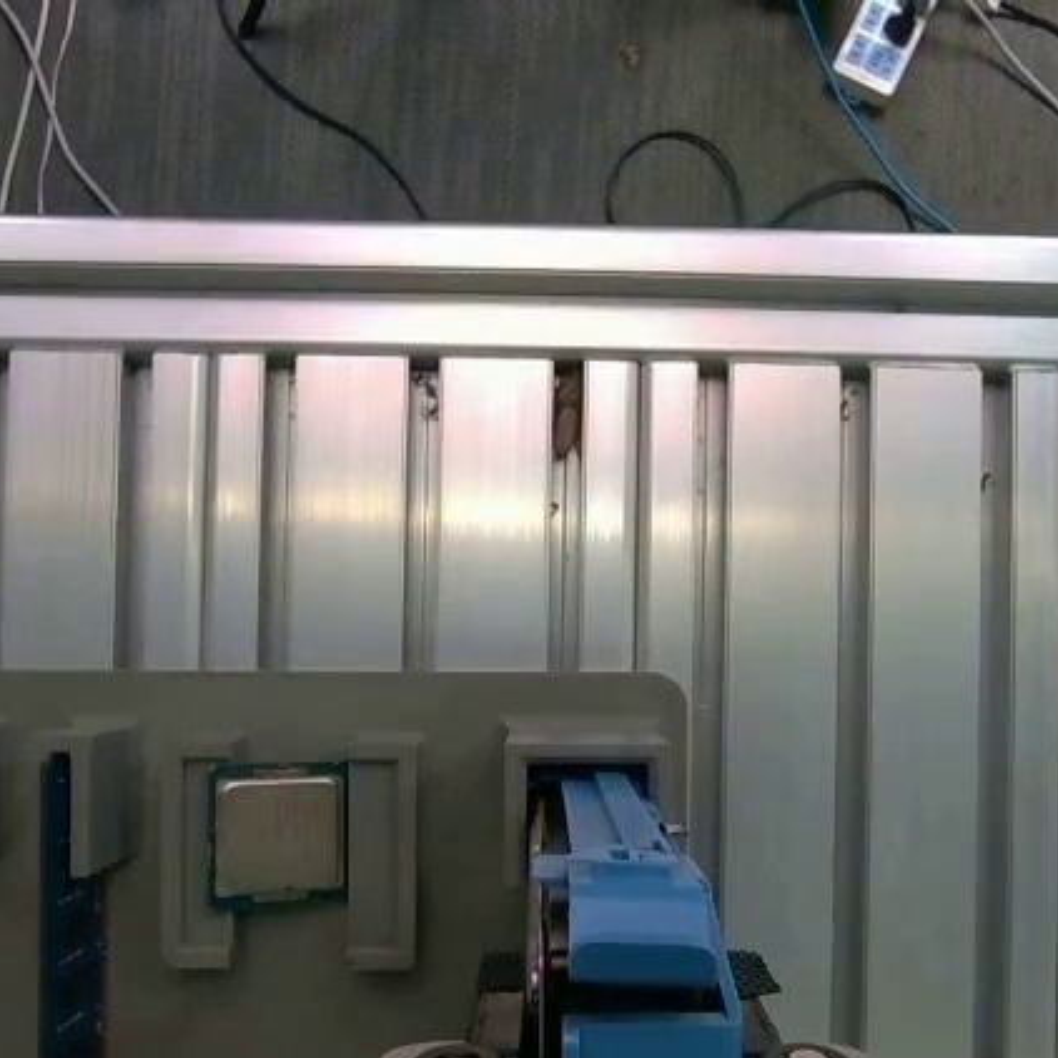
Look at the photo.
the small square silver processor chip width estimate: 32 mm
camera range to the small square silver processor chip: 254 mm
